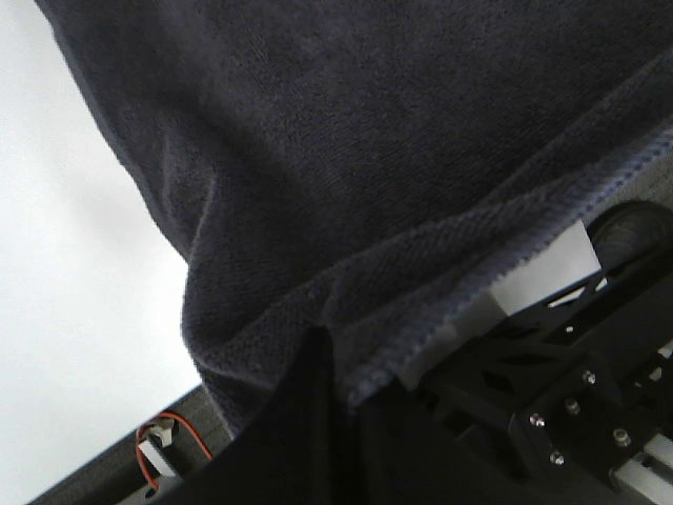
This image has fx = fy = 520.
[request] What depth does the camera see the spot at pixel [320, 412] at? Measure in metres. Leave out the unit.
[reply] 0.082
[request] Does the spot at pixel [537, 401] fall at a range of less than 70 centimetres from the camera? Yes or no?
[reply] Yes
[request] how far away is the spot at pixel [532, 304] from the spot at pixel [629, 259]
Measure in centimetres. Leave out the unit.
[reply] 12.0
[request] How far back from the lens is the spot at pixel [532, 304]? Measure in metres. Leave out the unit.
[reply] 0.580
